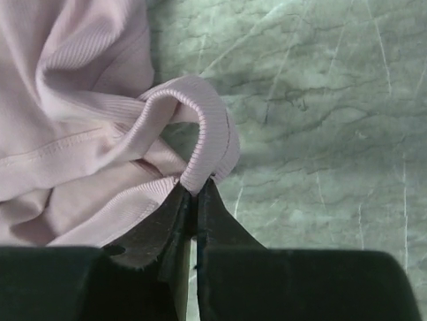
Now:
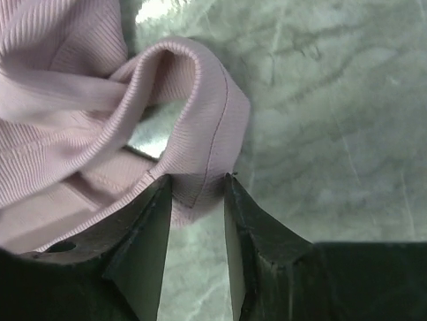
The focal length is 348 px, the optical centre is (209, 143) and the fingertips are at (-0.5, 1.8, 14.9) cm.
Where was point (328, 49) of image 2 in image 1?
[312, 104]
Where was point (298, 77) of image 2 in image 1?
[286, 121]
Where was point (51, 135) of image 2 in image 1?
[97, 130]
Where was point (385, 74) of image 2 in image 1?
[355, 130]
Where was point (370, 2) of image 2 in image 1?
[349, 72]
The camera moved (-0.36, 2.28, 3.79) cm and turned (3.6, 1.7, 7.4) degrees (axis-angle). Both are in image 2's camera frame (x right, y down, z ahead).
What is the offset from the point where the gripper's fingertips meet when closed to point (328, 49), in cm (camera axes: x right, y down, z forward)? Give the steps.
Same point in image 1: (312, 104)
Lens distortion: small
Without the rotation = (312, 104) rotated by (-3.6, -1.7, -7.4) degrees = (296, 114)
Shift in y = 114 - 49 = 65 px
Pixels from centre = 114 - 143 = -29 px
Depth = (focal length × move down - pixels from centre × move ahead) / shift = (348 × 2.28 - (-29) × 3.79) / 65 = (793.44 - (-109.91)) / 65 = 903.35 / 65 = 13.9 cm
Right of the camera = (x - centre x) × depth / focal length = (328 - 209) × 13.9 / 348 = 4.8 cm
Down from the camera = (y - centre y) × depth / focal length = (49 - 143) × 13.9 / 348 = -3.8 cm
From the fingertips = (right, down, depth) - fingertips = (4.8, -3.8, 13.9) - (-0.5, 1.8, 14.9) = (5.3, -5.6, -1.0) cm
Between the fingers? no
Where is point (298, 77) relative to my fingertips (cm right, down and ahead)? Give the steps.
Same point in image 1: (286, 121)
Lens distortion: small
Without the rotation = (286, 121) rotated by (-3.6, -1.7, -7.4) degrees = (273, 134)
Shift in y = 134 - 77 = 57 px
Pixels from centre = 134 - 143 = -9 px
Depth = (focal length × move down - pixels from centre × move ahead) / shift = (348 × 2.28 - (-9) × 3.79) / 57 = (793.44 - (-34.11)) / 57 = 827.55 / 57 = 14.5 cm
Right of the camera = (x - centre x) × depth / focal length = (298 - 209) × 14.5 / 348 = 3.7 cm
Down from the camera = (y - centre y) × depth / focal length = (77 - 143) × 14.5 / 348 = -2.8 cm
From the fingertips = (right, down, depth) - fingertips = (3.7, -2.8, 14.5) - (-0.5, 1.8, 14.9) = (4.2, -4.6, -0.4) cm
Between the fingers? no
